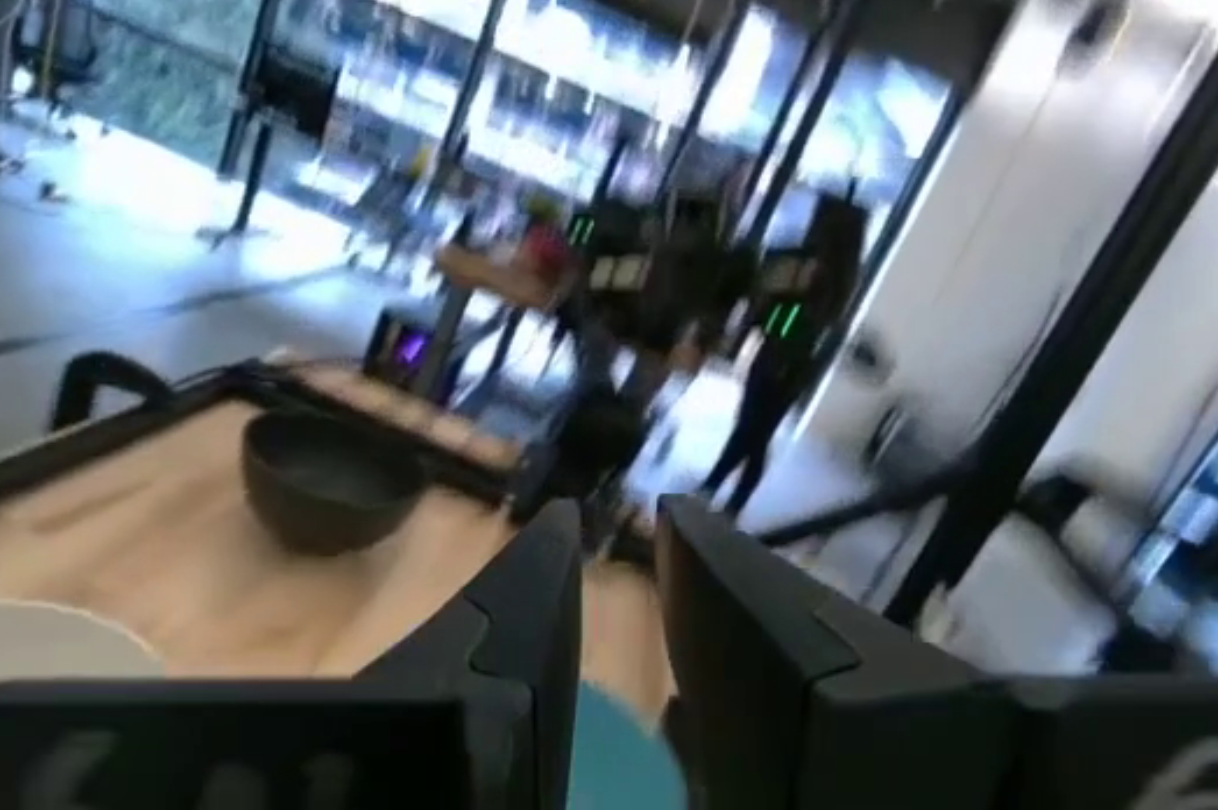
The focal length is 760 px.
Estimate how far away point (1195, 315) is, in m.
3.148
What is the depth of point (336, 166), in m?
4.655
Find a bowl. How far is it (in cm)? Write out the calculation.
Position in the image: (301, 457)
Opposite edges: (245, 477), (421, 497)
Size in the image = √((421 − 245)² + (497 − 477)²) = 177 px
True size ≈ 14.0 cm
Depth = focal length × true size ÷ size in the image = 760 × 14.0 ÷ 177 = 60.1 cm
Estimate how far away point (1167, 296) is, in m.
3.168
